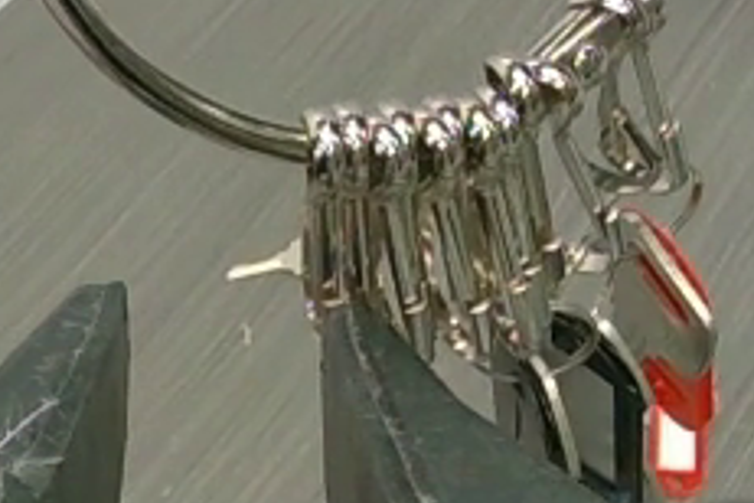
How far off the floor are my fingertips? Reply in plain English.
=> I'd estimate 15.0 inches.
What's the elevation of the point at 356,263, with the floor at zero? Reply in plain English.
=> It's 15.0 inches up.
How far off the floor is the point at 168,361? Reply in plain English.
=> It's 0.0 inches up.
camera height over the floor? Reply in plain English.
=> The camera is at 19.6 inches.
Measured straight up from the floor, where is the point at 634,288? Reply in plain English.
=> Its height is 13.7 inches.
